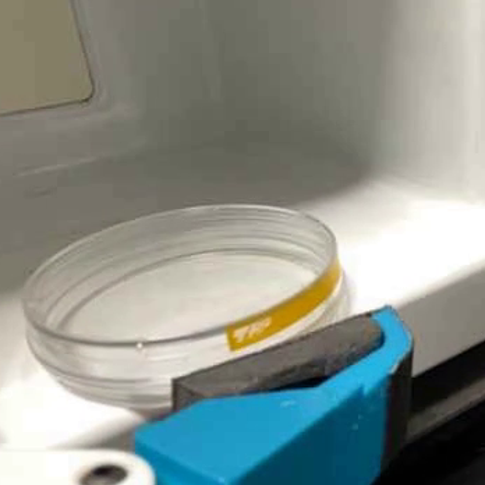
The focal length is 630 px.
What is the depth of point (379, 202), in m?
0.28
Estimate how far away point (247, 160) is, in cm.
37.4
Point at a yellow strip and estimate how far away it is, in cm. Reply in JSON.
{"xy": [265, 324], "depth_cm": 15.4}
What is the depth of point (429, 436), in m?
0.21
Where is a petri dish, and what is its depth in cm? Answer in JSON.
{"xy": [163, 296], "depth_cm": 20.7}
